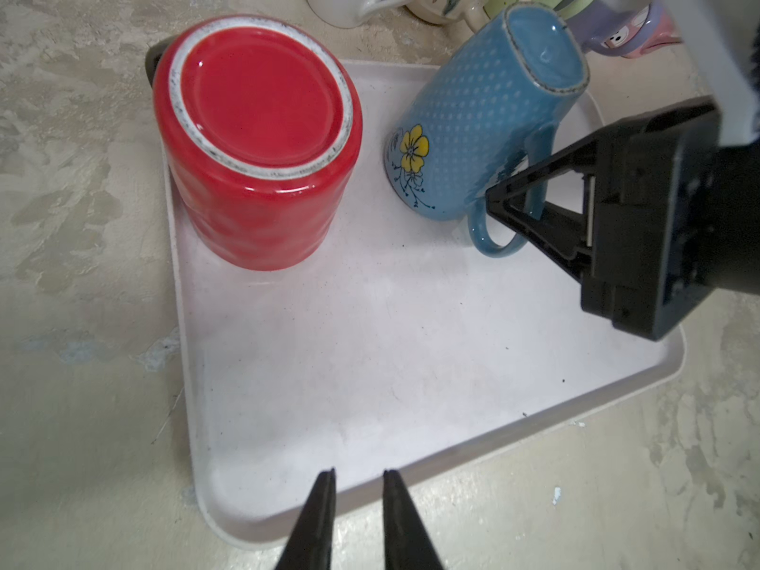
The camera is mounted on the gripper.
For alignment with the speckled blue ceramic mug at pixel (484, 115), the direction of travel is right.
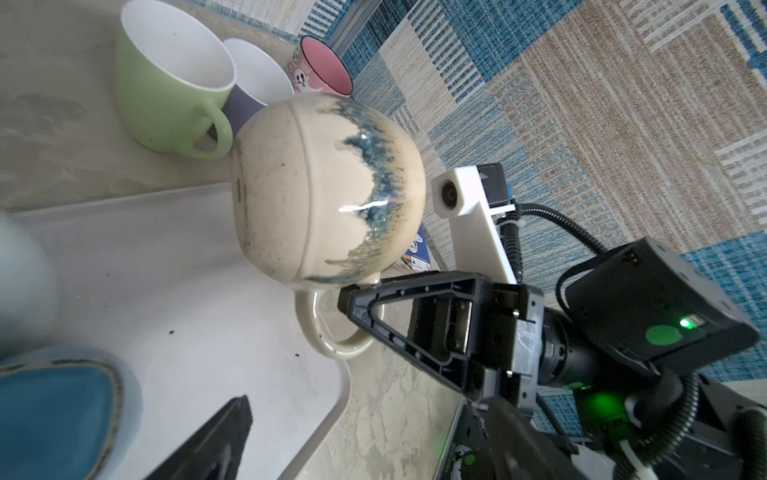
For alignment with the mug at pixel (328, 177), the direction of travel is left.
